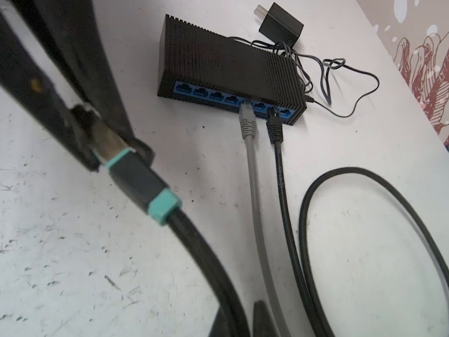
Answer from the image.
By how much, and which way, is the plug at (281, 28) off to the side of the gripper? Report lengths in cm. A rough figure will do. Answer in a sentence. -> The horizontal offset in the image from the tool tip to the plug at (281, 28) is 5cm to the right.
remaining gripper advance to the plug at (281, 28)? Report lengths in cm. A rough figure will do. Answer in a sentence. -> For the fingertips to be even with the plug at (281, 28), the arm must advance 29cm.
